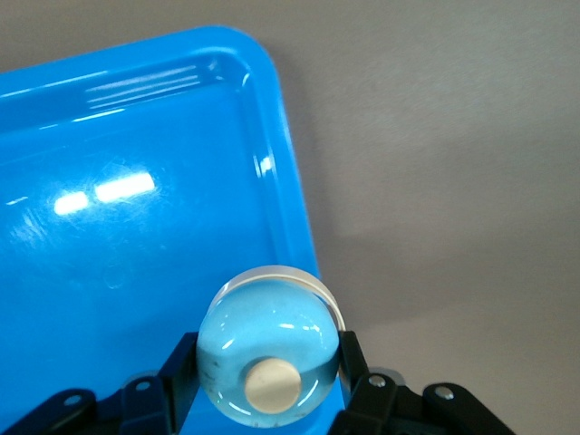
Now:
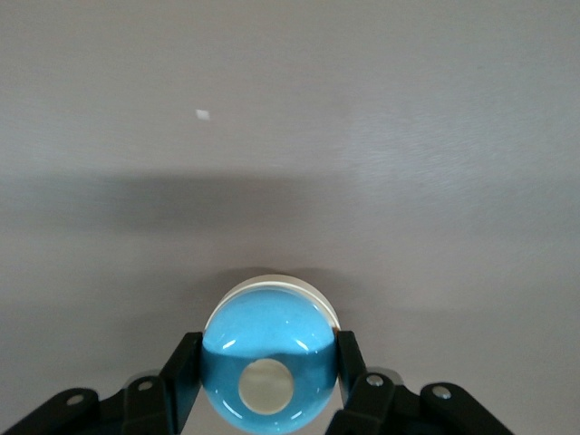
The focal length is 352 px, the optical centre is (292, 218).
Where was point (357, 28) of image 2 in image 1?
out of view
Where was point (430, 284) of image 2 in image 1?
out of view
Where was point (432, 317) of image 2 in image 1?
out of view
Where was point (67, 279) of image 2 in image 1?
[449, 29]
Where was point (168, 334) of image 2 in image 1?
[545, 52]
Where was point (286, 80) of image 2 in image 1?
out of view
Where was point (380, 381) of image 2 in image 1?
on the gripper
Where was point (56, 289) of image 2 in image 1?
[441, 41]
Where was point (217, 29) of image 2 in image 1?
out of view
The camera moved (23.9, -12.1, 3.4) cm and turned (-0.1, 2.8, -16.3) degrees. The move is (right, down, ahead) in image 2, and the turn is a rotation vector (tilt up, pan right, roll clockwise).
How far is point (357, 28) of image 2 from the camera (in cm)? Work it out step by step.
Same point in image 1: out of view, so can't triangulate
Depth ≈ 17.4 cm
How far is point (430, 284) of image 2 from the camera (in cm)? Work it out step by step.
Same point in image 1: out of view, so can't triangulate
Depth ≈ 18.7 cm
